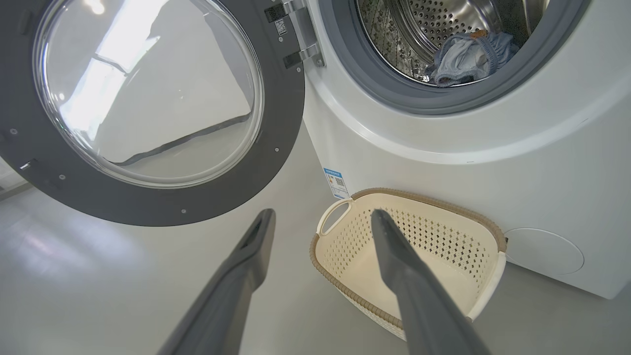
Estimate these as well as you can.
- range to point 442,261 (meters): 0.47
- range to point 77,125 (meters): 0.30
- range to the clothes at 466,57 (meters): 0.37
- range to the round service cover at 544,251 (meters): 0.35
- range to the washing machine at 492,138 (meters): 0.32
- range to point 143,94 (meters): 0.33
